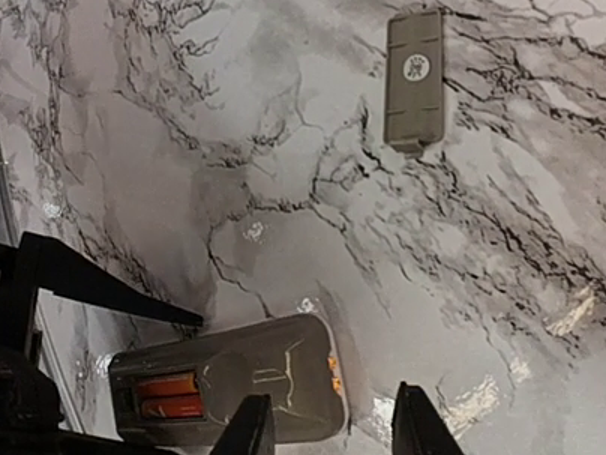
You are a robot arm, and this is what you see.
jaws-to-small loose grey cover plate seen at (416, 78) translation ... 3.5 centimeters right, 2.5 centimeters up, 12.9 centimeters forward
the remote seen at (251, 374) lateral displacement from the jaws ... 2.9 centimeters left
the batteries seen at (165, 397) from gripper fingertips ... 14.3 centimeters
